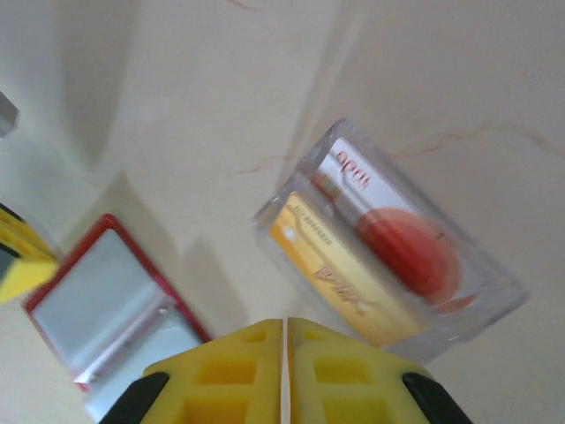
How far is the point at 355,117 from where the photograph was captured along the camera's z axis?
8.29 inches

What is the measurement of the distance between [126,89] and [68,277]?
0.143m

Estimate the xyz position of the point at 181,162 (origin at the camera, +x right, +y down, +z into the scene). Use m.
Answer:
(-0.068, -0.034, 0.238)

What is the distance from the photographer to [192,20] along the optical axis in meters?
0.242

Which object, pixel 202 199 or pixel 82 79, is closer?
pixel 202 199

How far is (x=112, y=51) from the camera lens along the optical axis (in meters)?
0.257

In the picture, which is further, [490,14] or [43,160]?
[43,160]

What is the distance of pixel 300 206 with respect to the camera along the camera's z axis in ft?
0.558

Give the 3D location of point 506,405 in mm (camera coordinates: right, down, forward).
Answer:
(120, 102, 182)

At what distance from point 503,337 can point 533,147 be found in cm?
10.4

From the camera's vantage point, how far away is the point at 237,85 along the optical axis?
231mm

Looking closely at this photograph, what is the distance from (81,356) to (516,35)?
1.128 feet

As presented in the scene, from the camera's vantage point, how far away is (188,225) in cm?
23.4

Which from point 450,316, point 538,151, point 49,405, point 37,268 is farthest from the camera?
point 49,405

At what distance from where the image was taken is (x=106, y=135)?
0.255 m

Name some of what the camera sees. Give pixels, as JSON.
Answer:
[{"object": "clear plastic sleeve", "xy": [494, 300]}]

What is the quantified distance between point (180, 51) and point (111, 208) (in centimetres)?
12.2

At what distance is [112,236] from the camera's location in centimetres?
24.1
